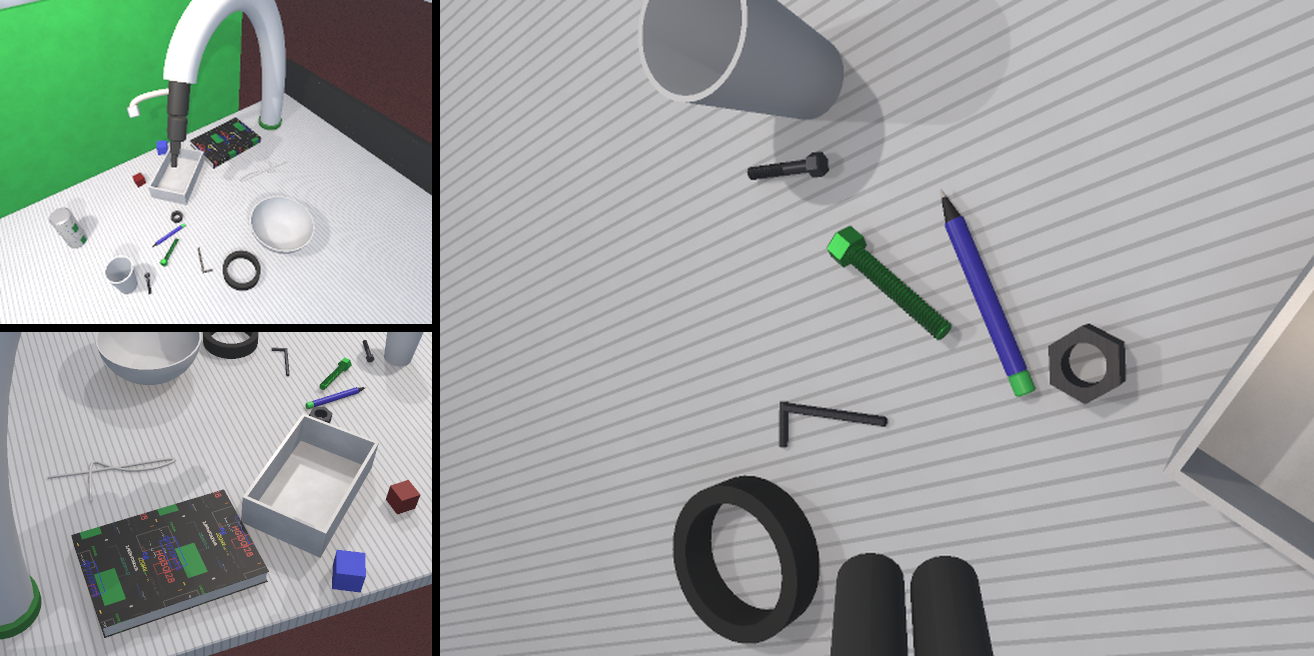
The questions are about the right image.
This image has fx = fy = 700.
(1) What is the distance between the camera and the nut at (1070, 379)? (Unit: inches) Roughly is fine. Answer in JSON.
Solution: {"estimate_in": 13}
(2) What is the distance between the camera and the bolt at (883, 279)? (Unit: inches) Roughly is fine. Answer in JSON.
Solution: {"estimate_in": 15}
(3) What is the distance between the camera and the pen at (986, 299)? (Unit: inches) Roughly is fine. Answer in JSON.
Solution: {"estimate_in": 14}
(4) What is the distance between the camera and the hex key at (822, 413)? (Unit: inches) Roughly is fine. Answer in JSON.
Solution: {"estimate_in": 16}
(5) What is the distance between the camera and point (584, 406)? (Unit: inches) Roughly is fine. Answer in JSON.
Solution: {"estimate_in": 20}
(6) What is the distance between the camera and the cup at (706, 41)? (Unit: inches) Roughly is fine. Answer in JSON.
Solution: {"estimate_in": 14}
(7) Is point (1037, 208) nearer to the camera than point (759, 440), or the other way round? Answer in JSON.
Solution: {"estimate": "point (1037, 208)"}
